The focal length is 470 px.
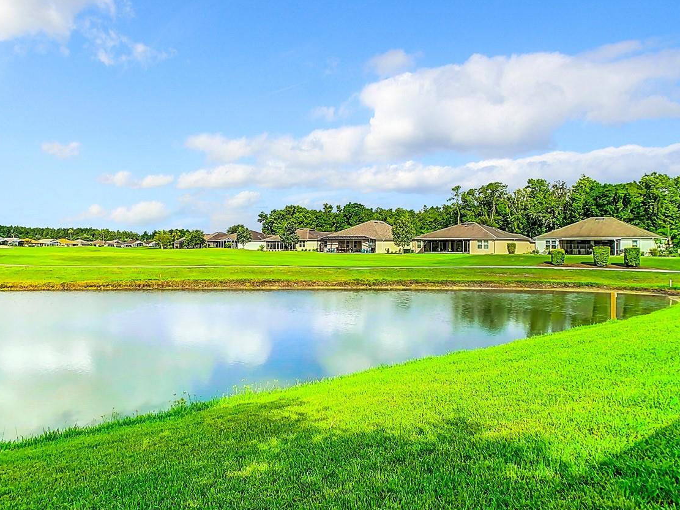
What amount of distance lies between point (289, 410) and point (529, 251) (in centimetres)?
6966

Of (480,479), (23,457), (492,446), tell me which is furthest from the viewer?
(23,457)

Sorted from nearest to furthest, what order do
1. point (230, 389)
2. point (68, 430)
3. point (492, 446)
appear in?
point (492, 446), point (68, 430), point (230, 389)

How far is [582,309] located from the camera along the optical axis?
23732mm

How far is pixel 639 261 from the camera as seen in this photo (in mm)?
45016

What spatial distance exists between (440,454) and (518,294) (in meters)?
28.2

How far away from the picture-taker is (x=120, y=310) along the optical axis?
21260 millimetres

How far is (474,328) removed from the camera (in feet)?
60.6

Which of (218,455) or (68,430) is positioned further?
(68,430)

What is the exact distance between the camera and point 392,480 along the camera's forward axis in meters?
3.61

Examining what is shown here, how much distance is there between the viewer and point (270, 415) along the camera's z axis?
20.3ft

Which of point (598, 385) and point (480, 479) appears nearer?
point (480, 479)

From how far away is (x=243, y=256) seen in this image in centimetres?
5867

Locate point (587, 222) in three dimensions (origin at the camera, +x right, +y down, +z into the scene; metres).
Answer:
(31.54, -4.09, 64.15)

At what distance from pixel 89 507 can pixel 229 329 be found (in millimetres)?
14009

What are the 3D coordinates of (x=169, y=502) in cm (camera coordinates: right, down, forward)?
(-126, 183, 338)

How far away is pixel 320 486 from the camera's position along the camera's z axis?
3574 millimetres

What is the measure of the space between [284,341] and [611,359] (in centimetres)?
979

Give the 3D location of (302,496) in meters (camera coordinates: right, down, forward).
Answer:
(-0.29, 1.75, 3.39)

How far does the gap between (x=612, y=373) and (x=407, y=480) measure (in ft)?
13.7

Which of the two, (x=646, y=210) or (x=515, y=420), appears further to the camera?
(x=646, y=210)

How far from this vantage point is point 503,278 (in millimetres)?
35561

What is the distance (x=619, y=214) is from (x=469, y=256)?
83.5ft
